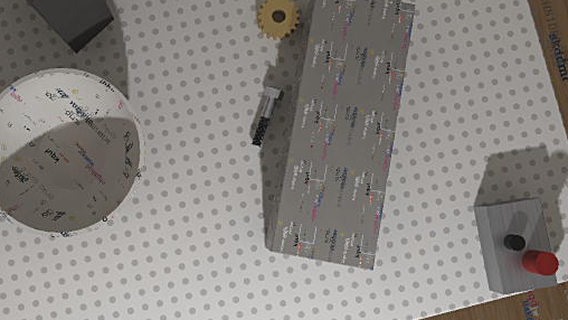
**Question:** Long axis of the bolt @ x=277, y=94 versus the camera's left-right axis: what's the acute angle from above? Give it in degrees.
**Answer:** About 71°.

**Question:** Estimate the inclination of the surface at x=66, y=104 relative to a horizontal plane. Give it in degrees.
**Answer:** About 45°.

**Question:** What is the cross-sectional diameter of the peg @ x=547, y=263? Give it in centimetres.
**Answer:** About 2.0 cm.

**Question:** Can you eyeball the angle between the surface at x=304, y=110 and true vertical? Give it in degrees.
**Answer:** About 90°.

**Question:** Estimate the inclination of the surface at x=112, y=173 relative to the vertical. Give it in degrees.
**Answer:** About 47°.

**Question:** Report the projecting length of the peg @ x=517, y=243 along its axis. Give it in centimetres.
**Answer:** About 1.6 cm.

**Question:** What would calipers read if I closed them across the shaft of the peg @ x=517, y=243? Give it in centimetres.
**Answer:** About 1.4 cm.

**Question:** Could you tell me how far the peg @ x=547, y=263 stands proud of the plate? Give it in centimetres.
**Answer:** About 3.1 cm.

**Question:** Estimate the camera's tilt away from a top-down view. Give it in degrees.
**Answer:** About 6°.

